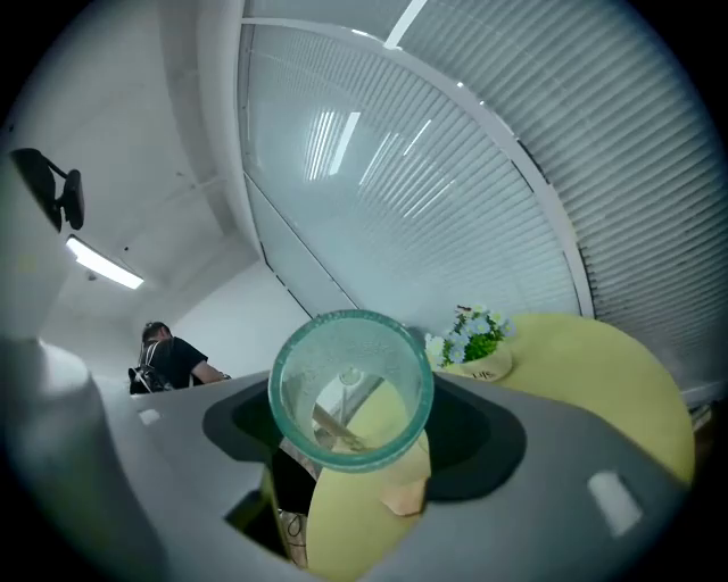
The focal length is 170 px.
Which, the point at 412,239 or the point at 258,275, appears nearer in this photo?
the point at 412,239

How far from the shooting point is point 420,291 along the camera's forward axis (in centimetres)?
67.9

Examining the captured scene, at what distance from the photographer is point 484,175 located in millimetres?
285

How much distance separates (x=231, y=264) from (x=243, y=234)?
59.4 centimetres

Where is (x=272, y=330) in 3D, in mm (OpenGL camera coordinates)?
(-1595, -730, -2779)

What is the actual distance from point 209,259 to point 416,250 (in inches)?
143.94

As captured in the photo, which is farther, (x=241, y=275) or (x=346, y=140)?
(x=241, y=275)

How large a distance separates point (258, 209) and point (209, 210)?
154.2 cm

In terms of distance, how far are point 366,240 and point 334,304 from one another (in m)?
0.898

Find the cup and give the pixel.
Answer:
(349, 390)

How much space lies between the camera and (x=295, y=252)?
138.3 cm

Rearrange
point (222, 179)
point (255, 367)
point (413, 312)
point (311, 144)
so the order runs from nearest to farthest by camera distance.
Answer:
point (311, 144) < point (413, 312) < point (222, 179) < point (255, 367)

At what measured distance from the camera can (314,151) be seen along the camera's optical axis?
55.1 cm

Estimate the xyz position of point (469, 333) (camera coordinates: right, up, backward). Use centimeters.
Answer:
(21.8, -9.2, -31.2)

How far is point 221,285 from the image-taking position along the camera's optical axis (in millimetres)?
2576

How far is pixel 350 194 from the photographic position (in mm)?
593

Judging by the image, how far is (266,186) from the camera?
100.6 centimetres

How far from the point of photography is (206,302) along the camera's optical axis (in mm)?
2421
